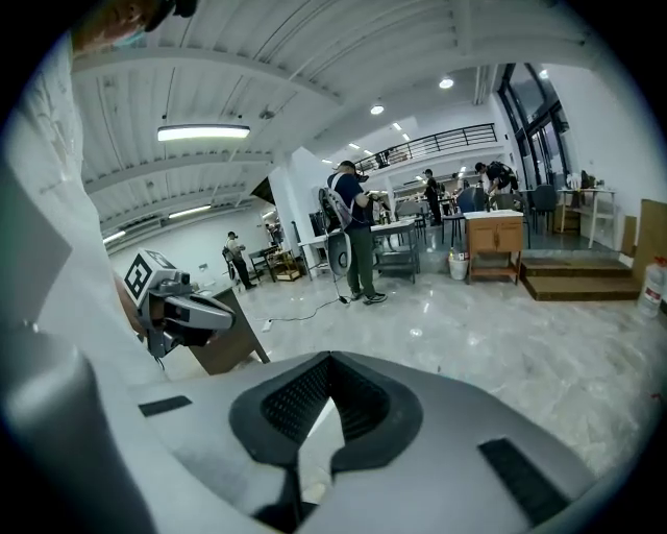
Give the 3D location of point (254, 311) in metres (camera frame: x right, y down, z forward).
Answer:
(-1.266, 0.612, 2.415)

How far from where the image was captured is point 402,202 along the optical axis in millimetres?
2763

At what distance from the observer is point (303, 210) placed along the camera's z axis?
10.219 ft

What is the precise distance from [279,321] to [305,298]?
1.928 feet

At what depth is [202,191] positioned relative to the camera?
3101 millimetres

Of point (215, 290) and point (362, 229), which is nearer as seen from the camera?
point (215, 290)

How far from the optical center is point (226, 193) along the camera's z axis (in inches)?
139.60

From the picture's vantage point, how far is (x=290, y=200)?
3045 millimetres

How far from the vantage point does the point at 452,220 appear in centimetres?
189.8

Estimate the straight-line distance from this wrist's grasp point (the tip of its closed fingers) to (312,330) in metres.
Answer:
1.59

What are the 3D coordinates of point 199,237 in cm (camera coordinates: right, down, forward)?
(-414.7, -115.5, 404.1)

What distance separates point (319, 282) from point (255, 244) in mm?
3838

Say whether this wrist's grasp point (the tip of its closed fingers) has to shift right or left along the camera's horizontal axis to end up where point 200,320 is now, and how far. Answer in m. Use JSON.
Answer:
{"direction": "left", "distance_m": 0.183}

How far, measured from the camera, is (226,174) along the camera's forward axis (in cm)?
294.0

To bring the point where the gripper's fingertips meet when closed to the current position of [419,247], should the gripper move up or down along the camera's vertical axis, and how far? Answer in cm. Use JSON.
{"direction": "up", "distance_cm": 48.2}

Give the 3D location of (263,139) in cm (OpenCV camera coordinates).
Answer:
(-126.1, -247.5, 224.4)

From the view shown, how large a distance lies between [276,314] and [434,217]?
4810 mm

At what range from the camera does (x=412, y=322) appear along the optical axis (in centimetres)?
128.1

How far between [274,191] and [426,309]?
3953 mm

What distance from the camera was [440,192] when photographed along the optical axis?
3756 millimetres

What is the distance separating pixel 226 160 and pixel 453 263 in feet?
13.15

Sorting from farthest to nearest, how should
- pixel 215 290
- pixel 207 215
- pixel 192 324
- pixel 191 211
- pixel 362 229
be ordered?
pixel 207 215
pixel 191 211
pixel 362 229
pixel 215 290
pixel 192 324

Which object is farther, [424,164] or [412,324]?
[424,164]

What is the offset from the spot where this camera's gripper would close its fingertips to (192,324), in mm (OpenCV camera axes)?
(-195, 20, 72)

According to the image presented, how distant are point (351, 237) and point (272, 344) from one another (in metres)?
1.37

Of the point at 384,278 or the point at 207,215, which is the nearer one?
the point at 384,278

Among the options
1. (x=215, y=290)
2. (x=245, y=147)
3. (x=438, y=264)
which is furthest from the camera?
(x=245, y=147)
